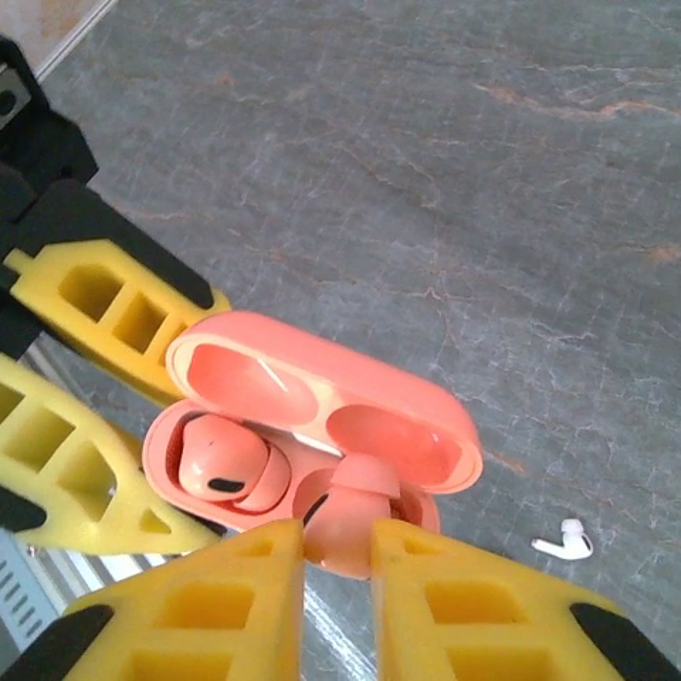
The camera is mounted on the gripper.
Which way in the image would the coral earbud at (338, 521) need to slide to cover the coral-pink earbud at (227, 464), left or right?

Left

Once the picture is given a quarter turn to the right, is the coral-pink earbud at (227, 464) positioned lower or higher than the coral earbud at (338, 521)?

Higher

